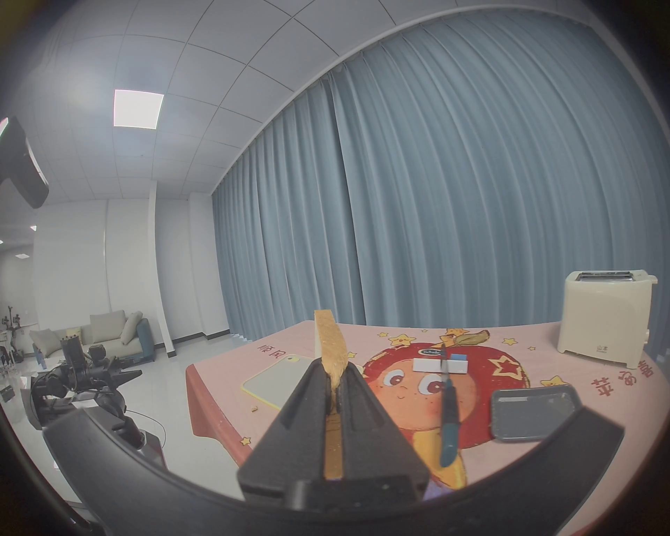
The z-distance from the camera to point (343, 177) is 126.7 centimeters.
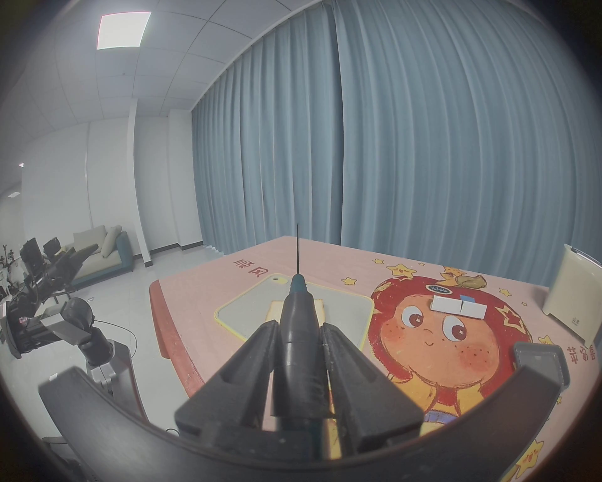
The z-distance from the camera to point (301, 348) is 6.6 centimeters.
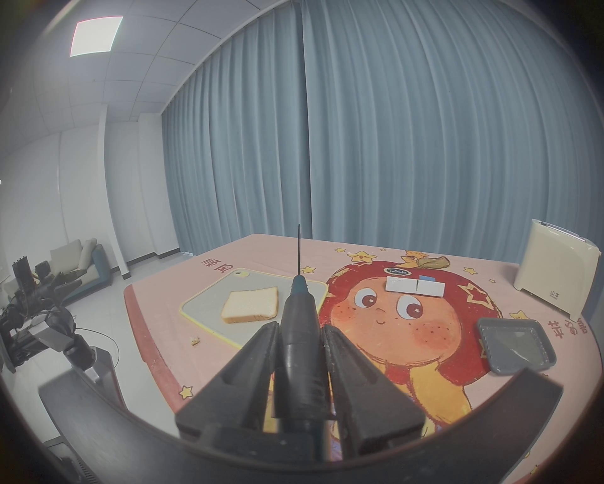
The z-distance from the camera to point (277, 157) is 112.8 centimeters.
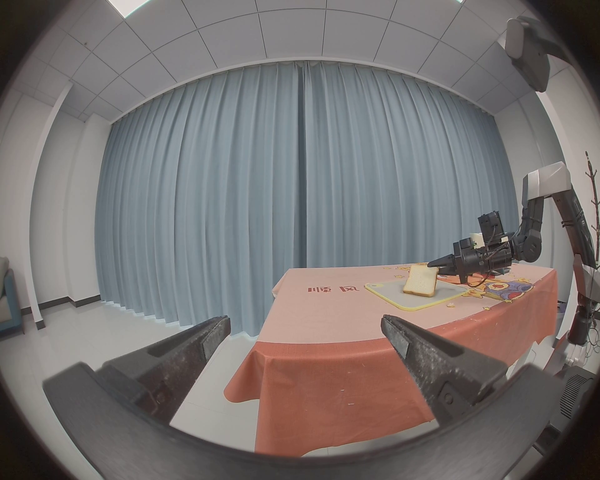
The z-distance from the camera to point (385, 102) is 121.6 centimeters.
